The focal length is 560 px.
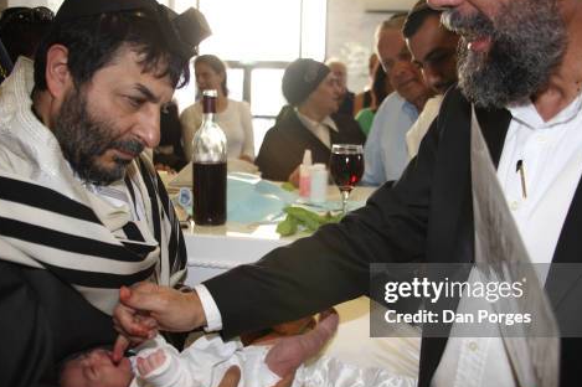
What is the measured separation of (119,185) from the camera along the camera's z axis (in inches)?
71.1

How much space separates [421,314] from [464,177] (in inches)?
15.6

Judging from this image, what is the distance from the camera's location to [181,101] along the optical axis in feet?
41.3

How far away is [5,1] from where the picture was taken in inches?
250

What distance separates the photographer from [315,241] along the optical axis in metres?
1.66

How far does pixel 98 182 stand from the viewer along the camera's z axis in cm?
168

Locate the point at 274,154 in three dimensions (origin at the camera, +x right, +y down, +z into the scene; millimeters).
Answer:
(-130, -315, 4520)

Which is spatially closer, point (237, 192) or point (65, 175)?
point (65, 175)

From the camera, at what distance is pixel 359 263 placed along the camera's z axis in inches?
64.2

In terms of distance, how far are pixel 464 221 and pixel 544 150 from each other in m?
0.26

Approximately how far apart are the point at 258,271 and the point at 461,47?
3.00 feet

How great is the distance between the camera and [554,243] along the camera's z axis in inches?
50.2

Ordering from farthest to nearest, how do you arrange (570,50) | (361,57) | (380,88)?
(361,57), (380,88), (570,50)

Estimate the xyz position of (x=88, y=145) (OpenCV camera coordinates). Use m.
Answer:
(-0.57, -0.13, 1.59)

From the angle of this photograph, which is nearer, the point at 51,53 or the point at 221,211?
the point at 51,53

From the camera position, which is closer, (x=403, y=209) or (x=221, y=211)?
(x=403, y=209)

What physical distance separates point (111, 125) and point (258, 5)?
1098cm

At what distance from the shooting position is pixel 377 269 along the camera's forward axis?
165 cm

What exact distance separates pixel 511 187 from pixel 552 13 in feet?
1.42

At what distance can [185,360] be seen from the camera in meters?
1.57

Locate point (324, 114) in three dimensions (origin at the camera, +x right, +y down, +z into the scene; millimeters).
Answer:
(283, -663, 4710)

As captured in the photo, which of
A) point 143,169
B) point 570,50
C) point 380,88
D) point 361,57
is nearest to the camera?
point 570,50

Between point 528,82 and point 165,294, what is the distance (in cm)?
108
